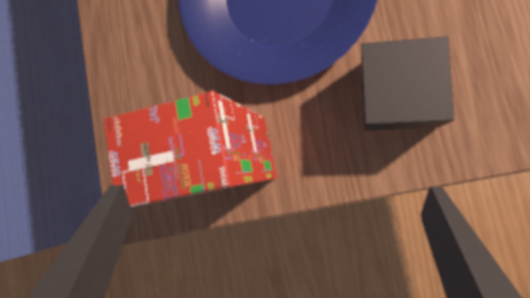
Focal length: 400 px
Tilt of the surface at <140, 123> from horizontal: 0 deg
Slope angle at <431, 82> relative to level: 0 deg
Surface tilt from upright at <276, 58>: 63 deg
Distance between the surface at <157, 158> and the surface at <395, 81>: 15.3cm
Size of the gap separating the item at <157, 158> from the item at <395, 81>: 7.4cm
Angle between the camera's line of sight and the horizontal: 77 deg
